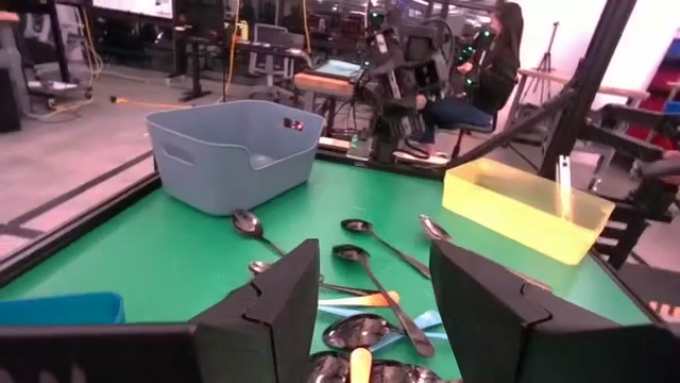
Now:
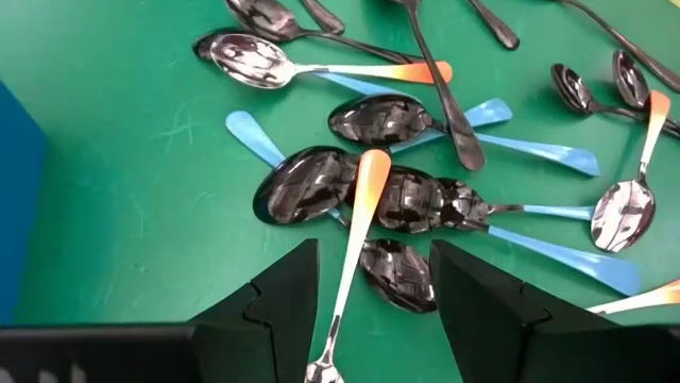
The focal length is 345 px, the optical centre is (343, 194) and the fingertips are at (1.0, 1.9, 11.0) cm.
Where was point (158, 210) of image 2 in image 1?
out of view
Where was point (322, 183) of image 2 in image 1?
[322, 381]
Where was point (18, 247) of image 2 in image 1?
out of view
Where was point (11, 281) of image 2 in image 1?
out of view
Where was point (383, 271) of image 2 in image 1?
out of view
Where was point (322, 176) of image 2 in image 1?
[321, 376]
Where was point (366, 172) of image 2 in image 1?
[355, 365]
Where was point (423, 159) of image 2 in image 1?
[391, 354]
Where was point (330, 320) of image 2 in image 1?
out of view
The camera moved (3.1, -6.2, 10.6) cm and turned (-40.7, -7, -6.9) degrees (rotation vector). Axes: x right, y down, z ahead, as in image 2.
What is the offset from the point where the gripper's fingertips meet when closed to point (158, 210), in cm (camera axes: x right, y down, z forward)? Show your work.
Same point in image 1: out of view, so can't triangulate
Depth ≈ 19.5 cm
Right of the camera = (x − centre x) × depth / focal length = (158 − 343) × 19.5 / 345 = -10.5 cm
Down from the camera = (y − centre y) × depth / focal length = (210 − 194) × 19.5 / 345 = 0.9 cm
Offset = (right, down, depth) − fingertips = (-10.5, 0.9, 19.5) − (1.0, 1.9, 11.0) = (-11.5, -1.0, 8.5) cm
Between the fingers? no
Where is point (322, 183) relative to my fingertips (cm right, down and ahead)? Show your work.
Same point in image 1: (322, 381)
Lens distortion: small
Without the rotation = (322, 381) rotated by (40.7, 7, 6.9) degrees = (360, 118)
Shift in y = 118 − 183 = -65 px
Pixels from centre = 118 − 194 = -76 px
Depth = (focal length × move down − pixels from centre × move ahead) / shift = (345 × (-6.2) − (-76) × 10.6) / (-65) = (-2139 − (-805.6)) / (-65) = -1333.4 / (-65) = 20.5 cm
Right of the camera = (x − centre x) × depth / focal length = (322 − 343) × 20.5 / 345 = -1.2 cm
Down from the camera = (y − centre y) × depth / focal length = (183 − 194) × 20.5 / 345 = -0.7 cm
Offset = (right, down, depth) − fingertips = (-1.2, -0.7, 20.5) − (1.0, 1.9, 11.0) = (-2.2, -2.6, 9.5) cm
Between the fingers? no
